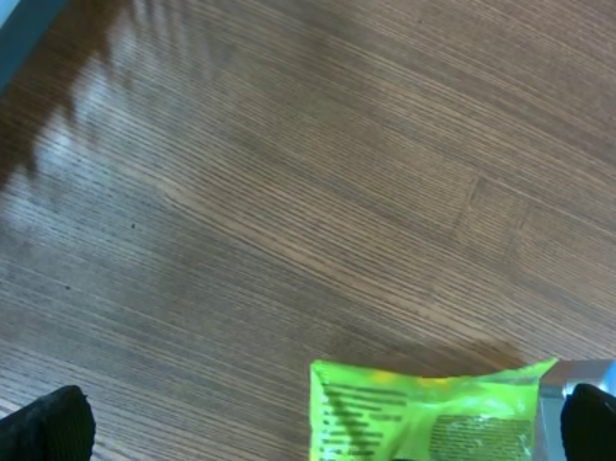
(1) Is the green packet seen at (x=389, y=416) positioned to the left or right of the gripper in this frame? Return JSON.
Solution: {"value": "right"}
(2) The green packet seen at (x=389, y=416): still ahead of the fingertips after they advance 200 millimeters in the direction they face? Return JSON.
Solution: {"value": false}
